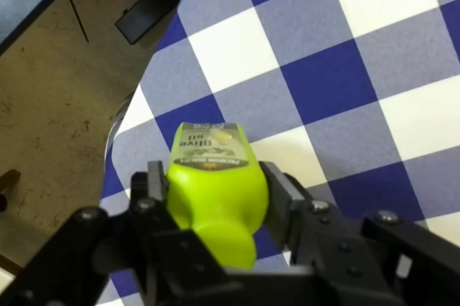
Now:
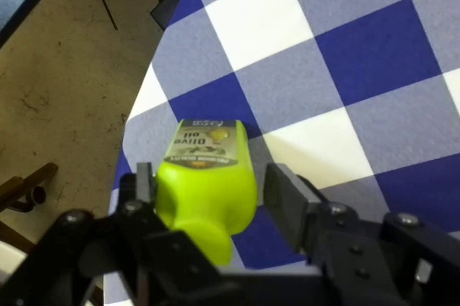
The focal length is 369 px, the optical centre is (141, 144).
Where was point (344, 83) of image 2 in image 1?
[303, 105]
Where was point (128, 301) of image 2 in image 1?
[118, 300]
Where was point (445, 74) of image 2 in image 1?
[380, 101]
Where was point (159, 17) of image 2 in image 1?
[123, 27]
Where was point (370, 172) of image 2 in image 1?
[324, 180]
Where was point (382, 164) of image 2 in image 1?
[333, 173]
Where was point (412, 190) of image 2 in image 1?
[357, 194]
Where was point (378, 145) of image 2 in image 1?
[330, 157]
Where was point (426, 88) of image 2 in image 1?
[366, 111]
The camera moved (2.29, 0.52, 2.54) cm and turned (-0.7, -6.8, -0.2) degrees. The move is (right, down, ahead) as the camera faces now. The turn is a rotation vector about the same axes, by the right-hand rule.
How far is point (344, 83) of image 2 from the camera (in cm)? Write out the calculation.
Same point in image 1: (303, 105)
Lens distortion: small
Corrected for the turn = (303, 105) rotated by (0.7, 6.8, 0.2) degrees = (359, 99)
Disparity in y = 99 - 83 = 16 px
Pixels from centre = 99 - 144 = -45 px
Depth = (focal length * move down - pixels from centre * move ahead) / disparity = (369 * 0.52 - (-45) * 2.54) / 16 = (191.88 - (-114.3)) / 16 = 306.18 / 16 = 19.1 cm
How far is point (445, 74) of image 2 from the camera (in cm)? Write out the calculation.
Same point in image 1: (380, 101)
Lens distortion: small
Corrected for the turn = (380, 101) rotated by (0.7, 6.8, 0.2) degrees = (448, 93)
Disparity in y = 93 - 74 = 19 px
Pixels from centre = 93 - 144 = -51 px
Depth = (focal length * move down - pixels from centre * move ahead) / disparity = (369 * 0.52 - (-51) * 2.54) / 19 = (191.88 - (-129.54)) / 19 = 321.42 / 19 = 16.9 cm
